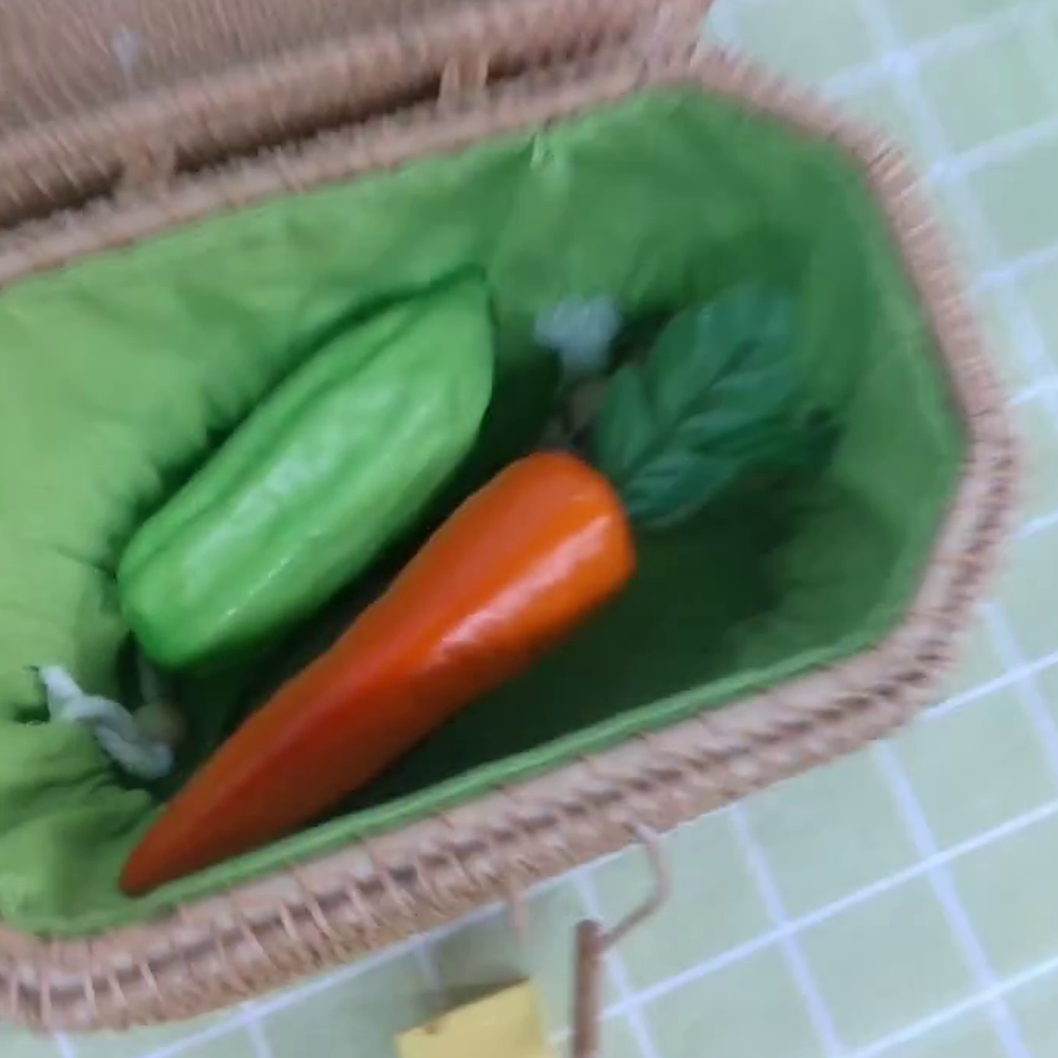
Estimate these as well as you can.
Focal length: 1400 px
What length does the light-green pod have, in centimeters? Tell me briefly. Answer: 12.5 cm.
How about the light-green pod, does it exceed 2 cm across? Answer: Yes
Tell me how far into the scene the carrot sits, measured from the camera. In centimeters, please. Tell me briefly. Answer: 33.2 cm.
